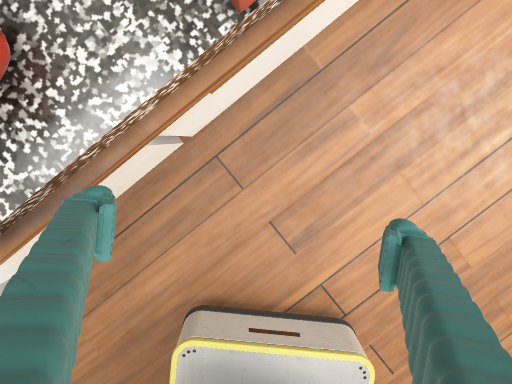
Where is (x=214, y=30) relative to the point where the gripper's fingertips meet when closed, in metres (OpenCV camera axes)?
(-0.026, -0.151, 0.003)

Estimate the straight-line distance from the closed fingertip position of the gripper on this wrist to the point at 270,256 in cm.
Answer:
99.0

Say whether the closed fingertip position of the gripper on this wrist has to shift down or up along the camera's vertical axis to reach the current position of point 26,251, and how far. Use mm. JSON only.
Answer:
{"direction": "down", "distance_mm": 91}

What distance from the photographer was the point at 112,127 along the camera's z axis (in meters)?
0.31

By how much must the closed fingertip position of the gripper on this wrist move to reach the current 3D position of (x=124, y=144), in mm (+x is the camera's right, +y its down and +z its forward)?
(-109, -72, 52)

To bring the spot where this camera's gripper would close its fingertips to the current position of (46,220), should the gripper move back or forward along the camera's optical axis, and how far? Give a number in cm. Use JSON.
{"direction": "forward", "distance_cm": 6.2}

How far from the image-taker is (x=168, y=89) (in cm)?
33.0

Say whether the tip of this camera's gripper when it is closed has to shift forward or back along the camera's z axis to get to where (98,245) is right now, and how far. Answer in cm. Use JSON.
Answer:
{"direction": "back", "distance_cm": 4.5}

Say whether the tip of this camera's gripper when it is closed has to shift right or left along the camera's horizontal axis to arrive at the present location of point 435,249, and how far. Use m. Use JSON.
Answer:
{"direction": "right", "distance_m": 0.112}

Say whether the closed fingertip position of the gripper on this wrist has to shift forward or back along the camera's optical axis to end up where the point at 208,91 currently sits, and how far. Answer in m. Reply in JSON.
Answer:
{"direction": "forward", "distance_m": 0.071}

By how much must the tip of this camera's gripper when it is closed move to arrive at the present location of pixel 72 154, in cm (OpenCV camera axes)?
(-13.6, -5.9, 1.3)

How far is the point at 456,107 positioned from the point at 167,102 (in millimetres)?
1122

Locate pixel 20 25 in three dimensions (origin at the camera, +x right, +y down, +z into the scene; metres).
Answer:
(-0.174, -0.123, 0.302)

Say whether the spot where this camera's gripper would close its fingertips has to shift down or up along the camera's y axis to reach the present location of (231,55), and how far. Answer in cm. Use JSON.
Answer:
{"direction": "up", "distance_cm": 14.6}

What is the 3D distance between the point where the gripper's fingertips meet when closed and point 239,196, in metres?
0.95

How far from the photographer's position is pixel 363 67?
1.21 meters

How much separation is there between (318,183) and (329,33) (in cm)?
44.1

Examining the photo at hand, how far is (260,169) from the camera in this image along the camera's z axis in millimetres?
1240

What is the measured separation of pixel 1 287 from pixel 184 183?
60.1 cm

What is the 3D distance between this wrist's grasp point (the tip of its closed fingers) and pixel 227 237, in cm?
97.4
